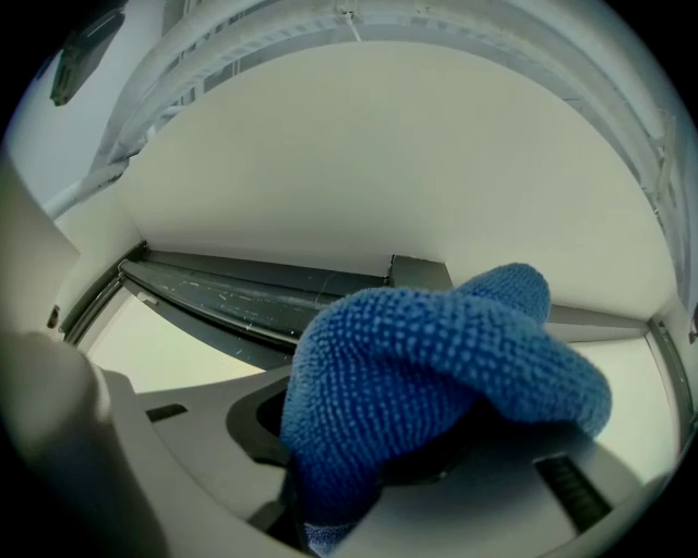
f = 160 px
camera to the spot at [271, 230] distance pls
Measure in centimetres. Tell me briefly.

Close to 23.6 cm.

Say the depth of the spot at [397, 205]. Measure in centimetres. Tell me briefly.

Estimated at 17.6 cm.

Determine whether the spot at [289, 275] is positioned at a distance of less than 10 cm from the camera.

No.

How much distance separates the camera from the spot at [335, 274]? Measure in centimetres. Tell me briefly.

25.4 cm.

Are the camera and the spot at [223, 293] less than 9 cm apart?

No.

State how much farther from the camera the spot at [205, 317] is than the spot at [264, 386]. Measure in centimetres. Tell me briefly.

About 11.0 cm.

Let me check the distance from the spot at [271, 230] to the spot at [205, 317]. Measure in centimetres. Tell me briefly.

Roughly 15.7 cm in a straight line.

